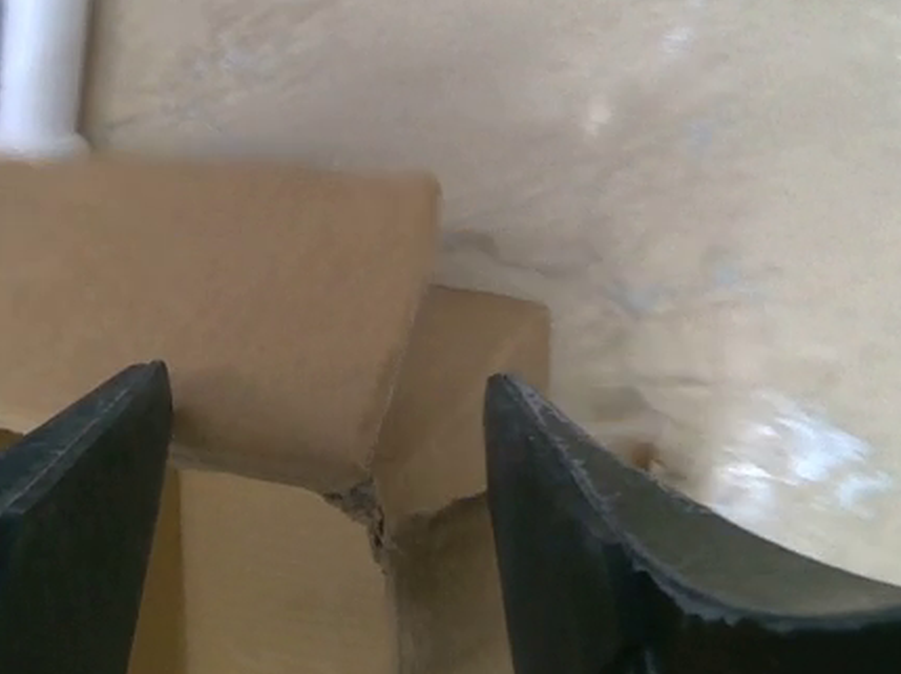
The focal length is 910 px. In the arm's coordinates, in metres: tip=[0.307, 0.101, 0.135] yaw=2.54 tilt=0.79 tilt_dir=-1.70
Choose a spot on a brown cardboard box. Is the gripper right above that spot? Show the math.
Brown cardboard box: pixel (72, 269)
Spot straight below the gripper: (326, 386)
Gap right in the image ≈ -0.054 m
Gap up in the image ≈ 0.014 m
Image right, in the arm's axes = (cos(yaw), sin(yaw)) = (cos(2.54), sin(2.54)) = (-0.824, 0.566)
Image up, in the arm's axes = (-sin(yaw), cos(yaw)) = (-0.566, -0.824)
Move = gap right × image right + gap up × image up = -0.054 × (-0.824, 0.566) + 0.014 × (-0.566, -0.824) = (0.037, -0.042) m
Target = tip + move = (0.307, 0.101) + (0.037, -0.042) = (0.344, 0.059) m
Distance to move = √(0.037² + (-0.042)²) = 0.056 m
Lined up (within 0.02 m)? 0.056 ≥ 0.02, so no
